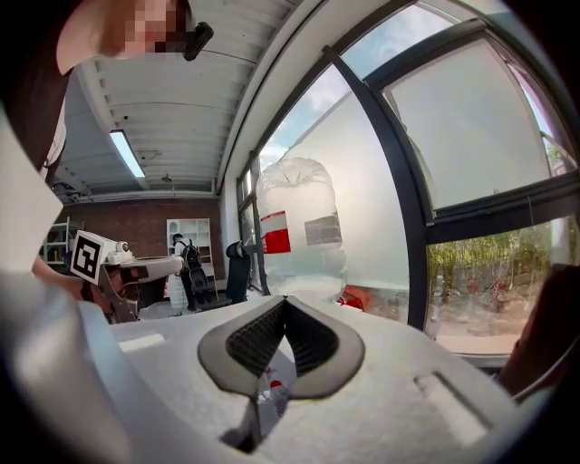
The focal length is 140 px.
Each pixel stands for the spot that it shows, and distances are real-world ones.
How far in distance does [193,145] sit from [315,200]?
2631 millimetres

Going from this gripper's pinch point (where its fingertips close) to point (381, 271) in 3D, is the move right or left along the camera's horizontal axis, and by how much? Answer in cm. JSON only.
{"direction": "right", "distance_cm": 49.5}

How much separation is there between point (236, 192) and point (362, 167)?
2.532m

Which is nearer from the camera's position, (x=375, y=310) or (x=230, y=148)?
(x=375, y=310)

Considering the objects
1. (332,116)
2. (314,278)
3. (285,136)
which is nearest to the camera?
(314,278)

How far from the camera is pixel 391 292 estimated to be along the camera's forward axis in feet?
1.884

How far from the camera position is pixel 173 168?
222.5 centimetres

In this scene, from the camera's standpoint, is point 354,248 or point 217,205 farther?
point 217,205

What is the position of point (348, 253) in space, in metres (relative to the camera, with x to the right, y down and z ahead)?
(0.367, 0.145, 0.799)

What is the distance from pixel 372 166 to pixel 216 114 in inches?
79.74

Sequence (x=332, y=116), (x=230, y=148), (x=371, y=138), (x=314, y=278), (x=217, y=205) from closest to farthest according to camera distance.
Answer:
(x=314, y=278), (x=371, y=138), (x=332, y=116), (x=230, y=148), (x=217, y=205)

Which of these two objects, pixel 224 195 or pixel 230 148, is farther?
pixel 224 195

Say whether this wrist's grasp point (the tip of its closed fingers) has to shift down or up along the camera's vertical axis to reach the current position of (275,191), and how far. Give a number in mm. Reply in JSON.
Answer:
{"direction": "up", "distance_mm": 147}

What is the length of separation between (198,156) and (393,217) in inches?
119.15

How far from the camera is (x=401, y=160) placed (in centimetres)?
44.2

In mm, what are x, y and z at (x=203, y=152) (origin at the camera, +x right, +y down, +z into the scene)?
(-1562, -1411, 2071)

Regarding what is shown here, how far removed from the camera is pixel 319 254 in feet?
1.018

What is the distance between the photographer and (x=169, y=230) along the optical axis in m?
2.590

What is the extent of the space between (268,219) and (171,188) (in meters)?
3.748

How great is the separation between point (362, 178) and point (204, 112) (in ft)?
6.788

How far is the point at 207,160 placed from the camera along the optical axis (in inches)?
92.12

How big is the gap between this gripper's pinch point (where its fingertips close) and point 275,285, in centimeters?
24.2

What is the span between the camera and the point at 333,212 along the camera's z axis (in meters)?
0.347

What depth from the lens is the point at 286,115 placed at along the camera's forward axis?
4.113 ft

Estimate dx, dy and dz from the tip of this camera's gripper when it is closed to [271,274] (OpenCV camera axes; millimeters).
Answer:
(-38, 61, 232)

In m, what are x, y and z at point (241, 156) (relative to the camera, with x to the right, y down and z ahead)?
(-0.775, -1.203, 2.019)

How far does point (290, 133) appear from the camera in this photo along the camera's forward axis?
3.981 feet
